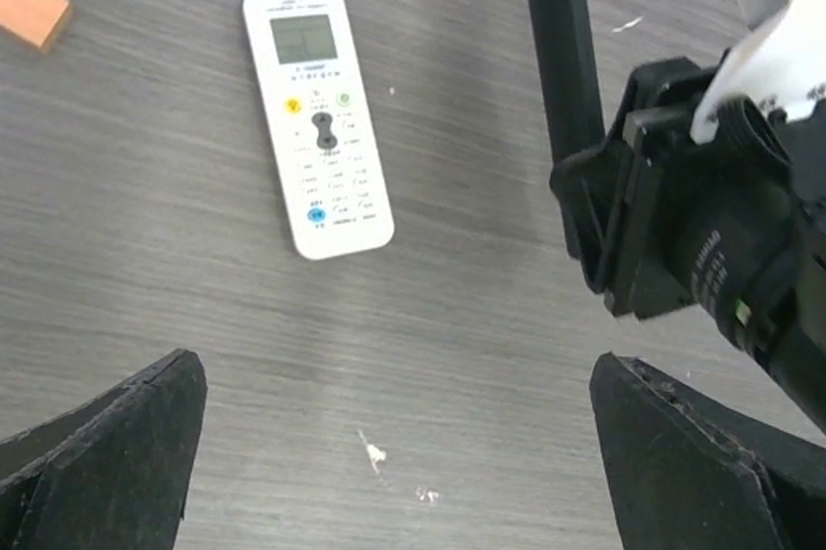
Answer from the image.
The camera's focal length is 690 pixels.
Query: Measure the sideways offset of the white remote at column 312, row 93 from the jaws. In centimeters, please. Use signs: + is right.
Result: -4.9
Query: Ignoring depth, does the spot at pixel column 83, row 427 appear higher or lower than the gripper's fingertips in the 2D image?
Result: lower
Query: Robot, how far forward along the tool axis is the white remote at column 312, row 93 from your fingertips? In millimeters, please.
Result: 199
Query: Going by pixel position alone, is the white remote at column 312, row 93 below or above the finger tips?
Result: above
